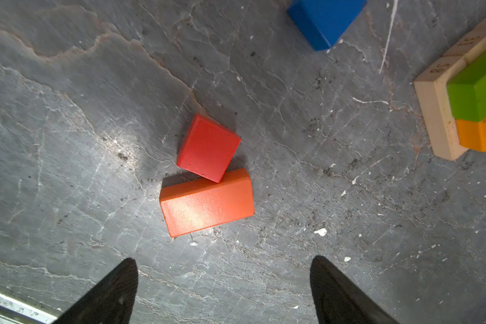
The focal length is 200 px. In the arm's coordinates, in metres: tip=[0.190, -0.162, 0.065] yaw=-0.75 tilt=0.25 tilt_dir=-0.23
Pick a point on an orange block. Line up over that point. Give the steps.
Orange block: pixel (200, 204)
Spot straight below the gripper: (208, 217)
Error right in the picture ≈ -0.005 m
Error up in the picture ≈ 0.010 m
Picture right, in the arm's axes = (cos(yaw), sin(yaw)) = (cos(-0.75), sin(-0.75)) = (0.732, -0.682)
Picture up, in the arm's axes = (-sin(yaw), cos(yaw)) = (0.682, 0.732)
Move = error right × picture right + error up × picture up = -0.005 × (0.732, -0.682) + 0.010 × (0.682, 0.732) = (0.003, 0.011) m
New position = tip + move = (0.190, -0.162) + (0.003, 0.011) = (0.193, -0.151) m
Distance to move = √(0.003² + 0.011²) = 0.011 m
Lined up before the move (within 0.02 m)? 0.011 < 0.02, so yes
